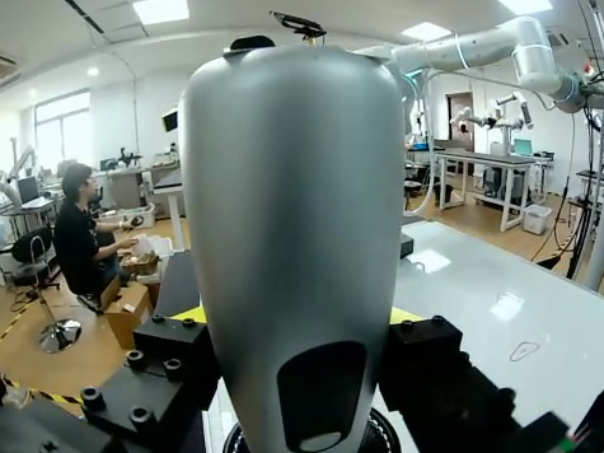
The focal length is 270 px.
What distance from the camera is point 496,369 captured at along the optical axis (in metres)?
0.205

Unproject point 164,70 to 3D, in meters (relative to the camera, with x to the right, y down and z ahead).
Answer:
(-2.528, -2.790, 3.836)

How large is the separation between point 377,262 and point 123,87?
5534 millimetres

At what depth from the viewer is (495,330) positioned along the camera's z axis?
26.2 cm

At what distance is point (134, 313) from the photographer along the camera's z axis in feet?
3.635

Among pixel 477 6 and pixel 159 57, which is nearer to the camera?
pixel 477 6

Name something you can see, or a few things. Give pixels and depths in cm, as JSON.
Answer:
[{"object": "probe", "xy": [291, 225], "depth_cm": 5.8}]

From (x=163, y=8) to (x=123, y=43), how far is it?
1033 millimetres

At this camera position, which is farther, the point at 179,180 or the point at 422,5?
the point at 422,5

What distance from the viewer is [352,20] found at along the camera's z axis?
284.7 cm

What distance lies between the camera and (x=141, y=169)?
10.904 feet

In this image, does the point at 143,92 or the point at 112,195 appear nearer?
the point at 112,195

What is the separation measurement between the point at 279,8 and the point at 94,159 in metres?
4.195

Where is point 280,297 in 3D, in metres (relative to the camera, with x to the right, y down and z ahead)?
(-0.005, 0.017, 0.063)

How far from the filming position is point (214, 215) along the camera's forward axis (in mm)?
61

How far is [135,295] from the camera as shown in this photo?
1.227m

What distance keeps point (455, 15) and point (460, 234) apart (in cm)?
357.4

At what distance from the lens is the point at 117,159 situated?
350.5cm
